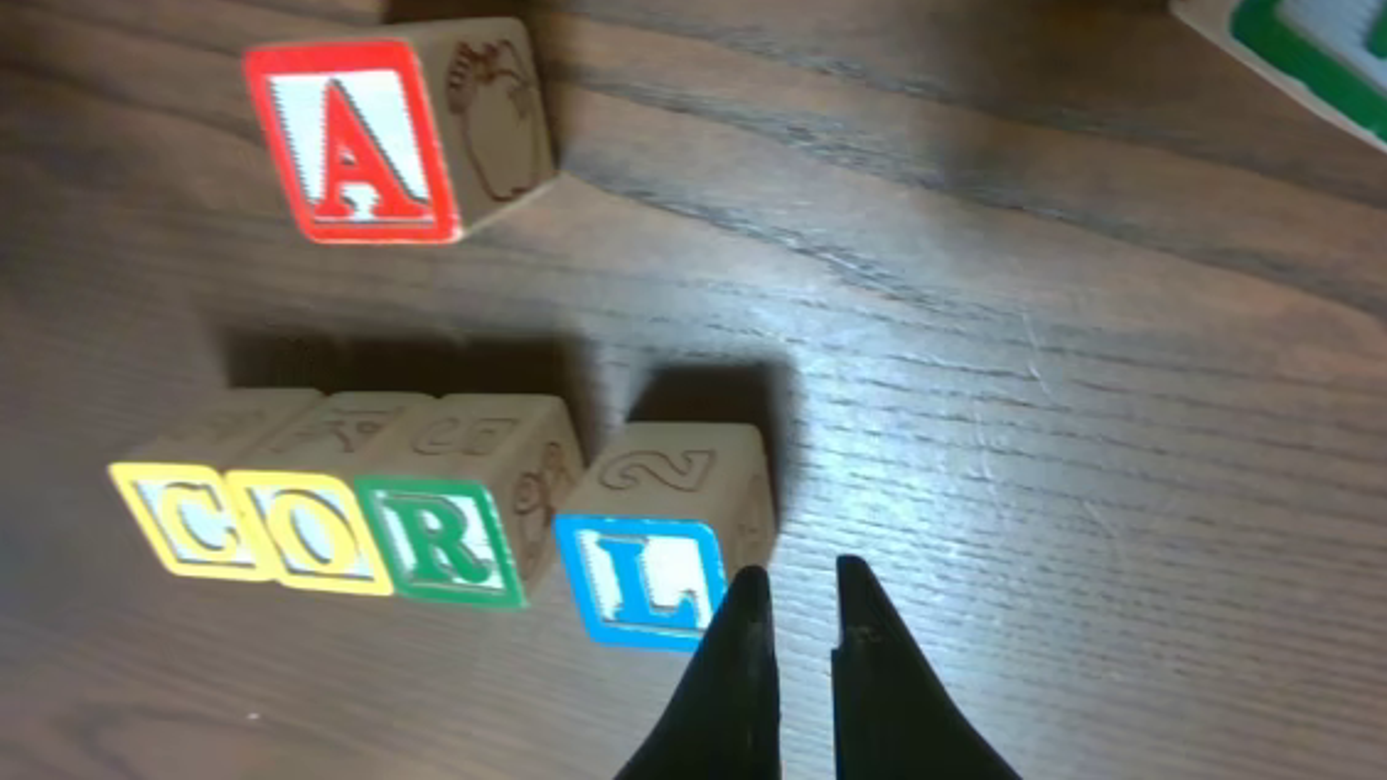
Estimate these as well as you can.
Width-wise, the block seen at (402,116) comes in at 0.04 meters.
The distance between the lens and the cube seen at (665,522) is 0.13 meters.
